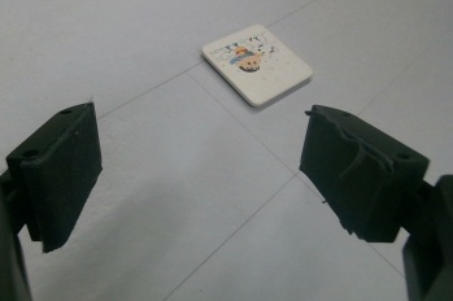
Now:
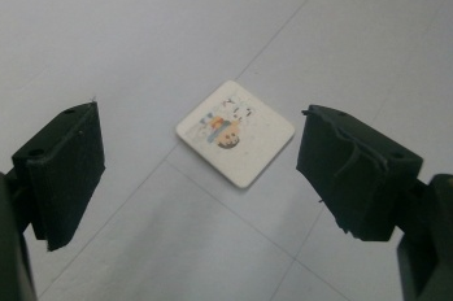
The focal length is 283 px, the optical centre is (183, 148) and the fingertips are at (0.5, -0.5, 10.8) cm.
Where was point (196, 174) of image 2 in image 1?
[213, 88]
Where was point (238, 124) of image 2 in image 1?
[260, 56]
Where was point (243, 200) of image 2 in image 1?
[254, 117]
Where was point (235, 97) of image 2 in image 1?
[261, 37]
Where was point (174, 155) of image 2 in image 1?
[195, 69]
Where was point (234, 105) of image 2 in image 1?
[259, 42]
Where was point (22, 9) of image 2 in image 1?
out of view
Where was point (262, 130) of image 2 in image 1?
[282, 65]
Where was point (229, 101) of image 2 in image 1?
[255, 38]
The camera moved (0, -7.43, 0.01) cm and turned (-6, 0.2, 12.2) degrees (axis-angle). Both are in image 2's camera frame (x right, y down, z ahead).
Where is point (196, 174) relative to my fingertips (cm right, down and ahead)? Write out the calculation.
Match in image 1: (213, 88)
Lens distortion: small
Without the rotation = (213, 88) rotated by (6, -0.2, -12.2) degrees = (196, 51)
Shift in y = 51 - 174 = -123 px
Pixels from centre = 51 - 148 = -97 px
Depth = (focal length * move down - pixels from centre * move ahead) / shift = (283 * (-7.43) - (-97) * 0.01) / (-123) = (-2102.69 - (-0.97)) / (-123) = -2101.72 / (-123) = 17.1 cm
Right of the camera = (x - centre x) * depth / focal length = (196 - 183) * 17.1 / 283 = 0.8 cm
Down from the camera = (y - centre y) * depth / focal length = (174 - 148) * 17.1 / 283 = 1.6 cm
From the fingertips = (right, down, depth) - fingertips = (0.8, 1.6, 17.1) - (0.5, -0.5, 10.8) = (0.3, 2.1, 6.3) cm
Between the fingers? no
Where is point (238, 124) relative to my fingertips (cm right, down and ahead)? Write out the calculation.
Match in image 1: (260, 56)
Lens distortion: small
Without the rotation = (260, 56) rotated by (6, -0.2, -12.2) degrees = (237, 7)
Shift in y = 7 - 124 = -117 px
Pixels from centre = 7 - 148 = -141 px
Depth = (focal length * move down - pixels from centre * move ahead) / shift = (283 * (-7.43) - (-141) * 0.01) / (-117) = (-2102.69 - (-1.41)) / (-117) = -2101.28 / (-117) = 18.0 cm
Right of the camera = (x - centre x) * depth / focal length = (238 - 183) * 18.0 / 283 = 3.5 cm
Down from the camera = (y - centre y) * depth / focal length = (124 - 148) * 18.0 / 283 = -1.5 cm
From the fingertips = (right, down, depth) - fingertips = (3.5, -1.5, 18.0) - (0.5, -0.5, 10.8) = (3.0, -1.0, 7.2) cm
Between the fingers? no
